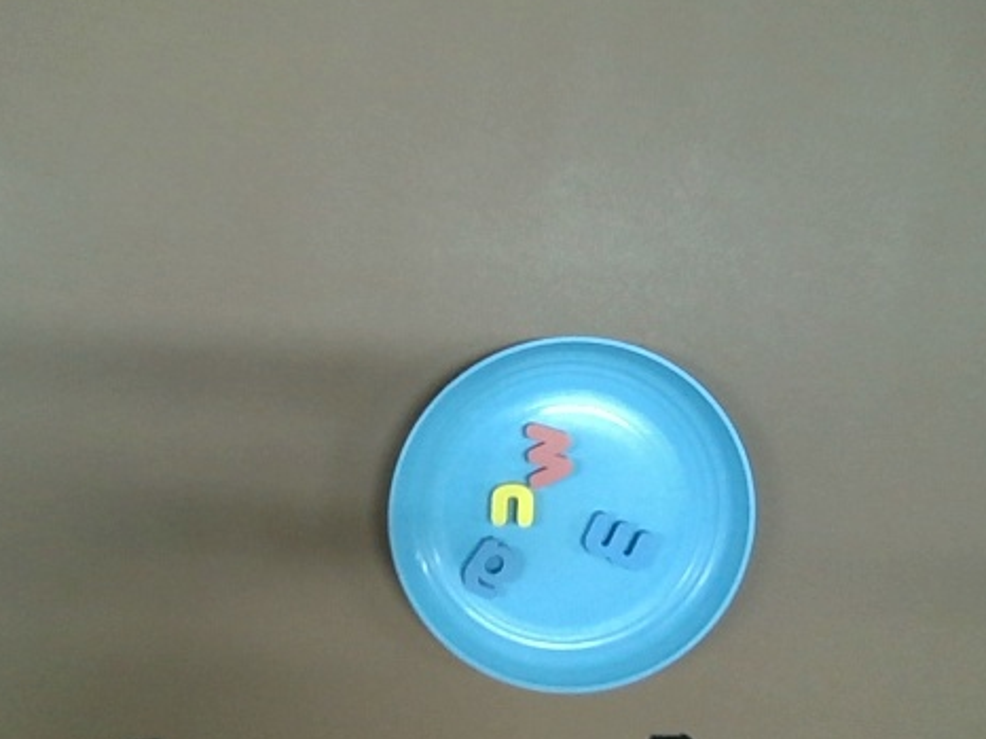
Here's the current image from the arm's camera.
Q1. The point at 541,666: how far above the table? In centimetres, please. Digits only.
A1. 1.5

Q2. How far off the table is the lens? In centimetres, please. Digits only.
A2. 45.2

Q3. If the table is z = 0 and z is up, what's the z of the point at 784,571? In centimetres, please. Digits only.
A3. 0.0

